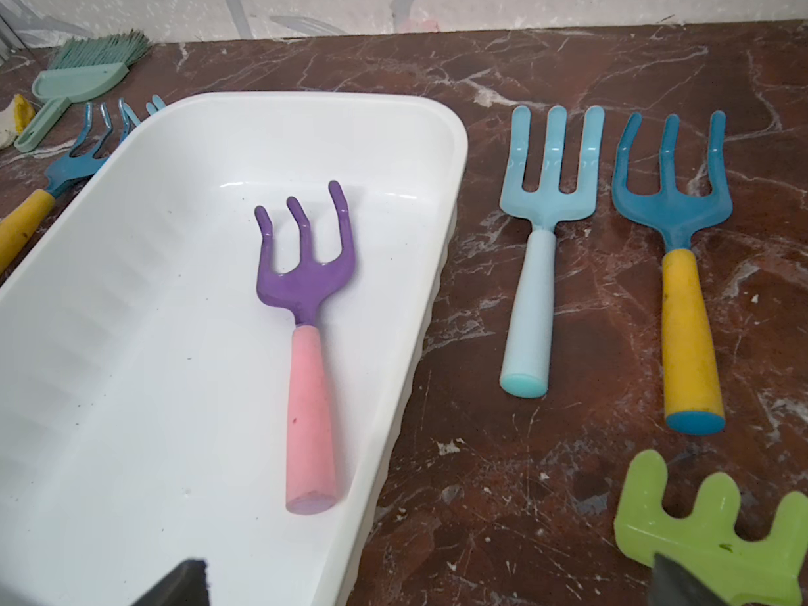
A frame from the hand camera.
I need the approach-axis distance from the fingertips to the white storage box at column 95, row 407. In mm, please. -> About 174 mm.
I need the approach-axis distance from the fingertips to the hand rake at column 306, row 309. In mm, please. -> About 199 mm.
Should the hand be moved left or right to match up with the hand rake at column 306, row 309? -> Left.
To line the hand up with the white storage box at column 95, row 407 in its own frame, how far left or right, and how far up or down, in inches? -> Left: 9 in, down: 3 in.
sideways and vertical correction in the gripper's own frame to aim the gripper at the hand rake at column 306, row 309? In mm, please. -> Left: 79 mm, down: 33 mm.
